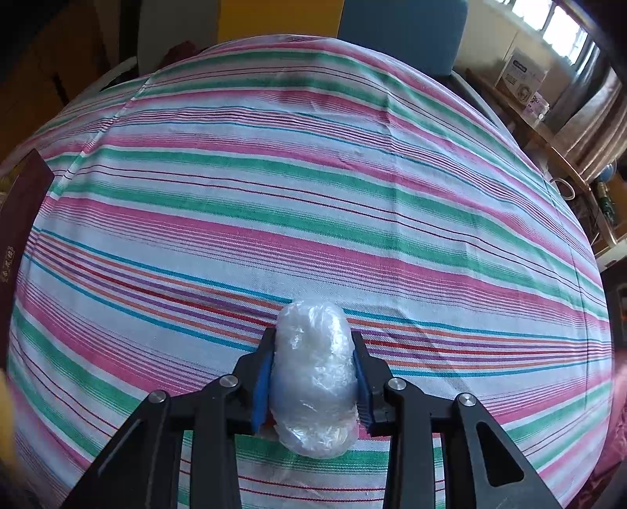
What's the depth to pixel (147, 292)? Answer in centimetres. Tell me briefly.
The distance from the camera to pixel (147, 292) is 11.8 centimetres.

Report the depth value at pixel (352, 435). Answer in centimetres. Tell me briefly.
Pixel (352, 435) is at a depth of 9.1 centimetres.

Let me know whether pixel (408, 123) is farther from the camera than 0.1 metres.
yep

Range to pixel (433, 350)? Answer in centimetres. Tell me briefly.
The camera is separated from pixel (433, 350) by 12.6 centimetres.

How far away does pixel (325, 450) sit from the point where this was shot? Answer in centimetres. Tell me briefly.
Pixel (325, 450) is at a depth of 8.4 centimetres.

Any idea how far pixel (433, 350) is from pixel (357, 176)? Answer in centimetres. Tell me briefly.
The distance from pixel (433, 350) to pixel (357, 176) is 13.5 centimetres.

